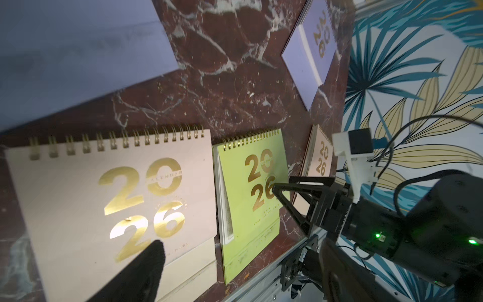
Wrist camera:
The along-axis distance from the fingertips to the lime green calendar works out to 157 mm.
